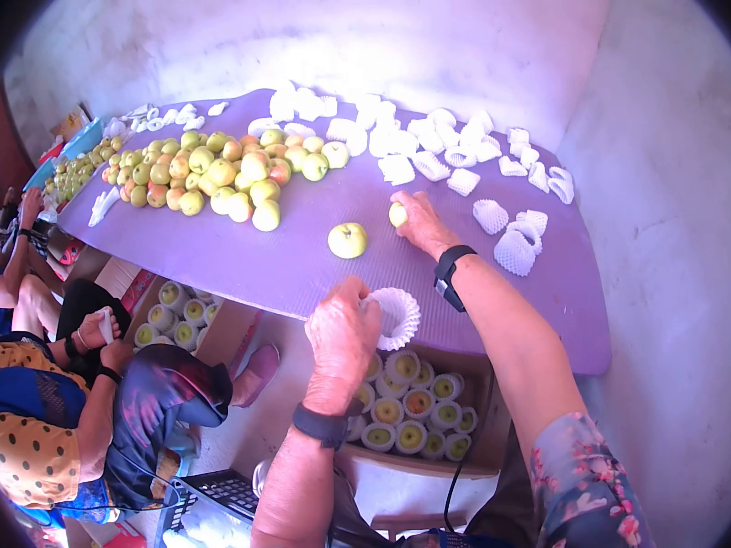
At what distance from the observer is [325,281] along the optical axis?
0.463 metres

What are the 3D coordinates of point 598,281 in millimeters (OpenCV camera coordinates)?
(524, 11, 470)

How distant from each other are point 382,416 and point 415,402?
0.090 meters

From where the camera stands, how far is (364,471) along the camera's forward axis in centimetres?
61.2

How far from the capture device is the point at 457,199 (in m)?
0.582

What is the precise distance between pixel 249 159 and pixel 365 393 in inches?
23.25

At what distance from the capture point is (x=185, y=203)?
20.56 inches

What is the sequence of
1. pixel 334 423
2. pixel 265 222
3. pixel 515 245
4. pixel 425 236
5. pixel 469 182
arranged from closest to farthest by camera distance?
1. pixel 334 423
2. pixel 425 236
3. pixel 515 245
4. pixel 265 222
5. pixel 469 182

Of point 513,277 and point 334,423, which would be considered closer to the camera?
point 334,423

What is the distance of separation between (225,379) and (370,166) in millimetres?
588

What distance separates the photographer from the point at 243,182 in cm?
53.7

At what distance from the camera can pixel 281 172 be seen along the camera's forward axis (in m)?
0.559

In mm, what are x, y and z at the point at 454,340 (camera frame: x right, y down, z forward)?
(133, 99, 396)

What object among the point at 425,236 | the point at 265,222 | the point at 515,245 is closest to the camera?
the point at 425,236

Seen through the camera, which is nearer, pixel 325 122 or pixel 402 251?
pixel 402 251

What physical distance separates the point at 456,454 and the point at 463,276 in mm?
553

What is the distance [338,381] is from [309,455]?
8.4cm

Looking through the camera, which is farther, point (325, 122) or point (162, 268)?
point (325, 122)

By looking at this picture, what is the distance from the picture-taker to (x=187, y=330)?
67.7 cm

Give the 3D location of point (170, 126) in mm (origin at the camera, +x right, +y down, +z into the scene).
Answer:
(-864, -659, 887)

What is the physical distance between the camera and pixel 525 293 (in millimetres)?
465

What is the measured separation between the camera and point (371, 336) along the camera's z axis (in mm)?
284

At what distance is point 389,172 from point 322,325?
1.423 feet
